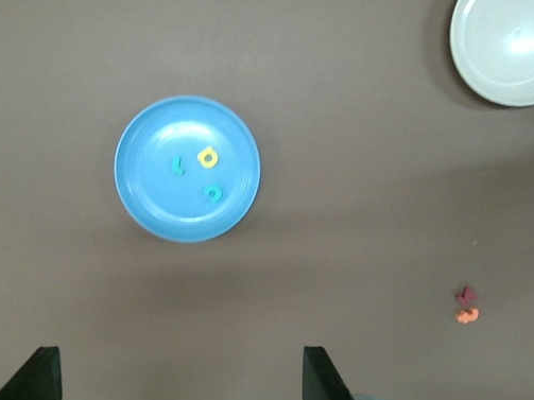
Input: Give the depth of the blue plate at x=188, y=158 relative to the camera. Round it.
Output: 57 cm.
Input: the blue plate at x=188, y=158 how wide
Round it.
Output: I'd put it at 20 cm.
